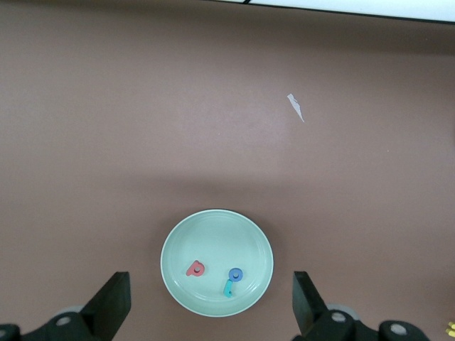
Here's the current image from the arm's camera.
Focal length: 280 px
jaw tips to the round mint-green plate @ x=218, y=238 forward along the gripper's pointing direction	13 in
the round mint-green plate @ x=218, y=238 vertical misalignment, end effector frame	down 3 in
